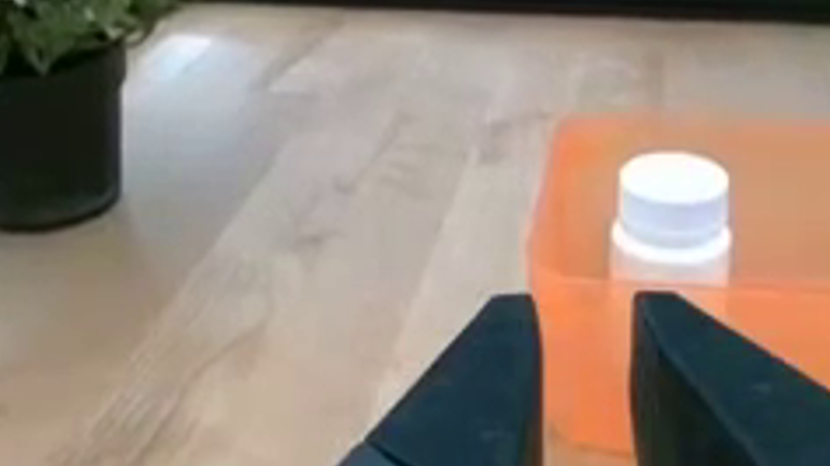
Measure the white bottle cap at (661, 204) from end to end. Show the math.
Real span ≈ 3.3 cm
Edges: (620, 200), (725, 212)
Apparent span = √((725 − 620)² + (212 − 200)²) = 106 px
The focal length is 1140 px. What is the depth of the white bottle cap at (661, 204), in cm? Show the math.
Distance = focal length × real span ÷ apparent span = 1140 × 3.3 ÷ 106 = 35.5 cm
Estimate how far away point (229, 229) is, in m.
0.486
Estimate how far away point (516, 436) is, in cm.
7.5
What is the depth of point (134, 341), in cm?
40.9
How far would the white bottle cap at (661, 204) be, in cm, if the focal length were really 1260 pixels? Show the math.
Distance = focal length × real span ÷ apparent span = 1260 × 3.3 ÷ 106 = 39.2 cm
